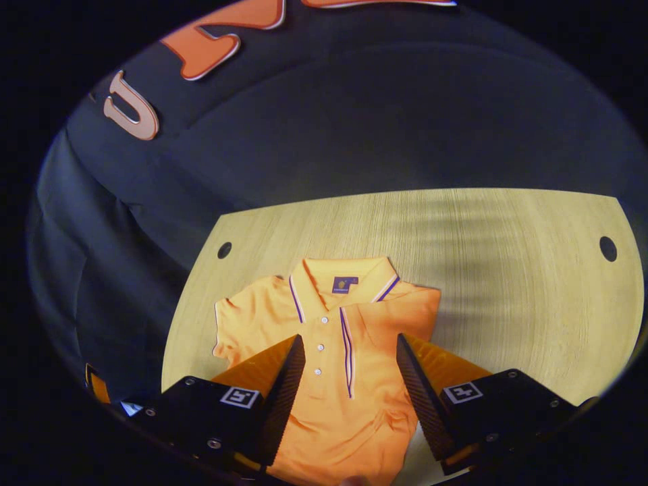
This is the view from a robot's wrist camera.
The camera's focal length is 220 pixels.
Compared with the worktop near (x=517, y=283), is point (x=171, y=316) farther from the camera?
Yep.

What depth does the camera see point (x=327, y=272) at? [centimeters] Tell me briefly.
33.9 cm, roughly.

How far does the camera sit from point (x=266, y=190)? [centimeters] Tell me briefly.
Approximately 48.2 cm.

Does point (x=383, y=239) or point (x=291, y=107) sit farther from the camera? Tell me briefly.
The farther one is point (x=383, y=239).

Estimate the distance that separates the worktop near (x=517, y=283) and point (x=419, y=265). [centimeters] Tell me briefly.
Roughly 14.9 cm in a straight line.

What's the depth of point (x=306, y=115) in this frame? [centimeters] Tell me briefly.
It's about 25.2 cm away.

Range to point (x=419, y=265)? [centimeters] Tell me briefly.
Its depth is about 28.5 cm.

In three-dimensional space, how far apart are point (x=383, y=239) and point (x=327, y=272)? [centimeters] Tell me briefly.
approx 10.8 cm

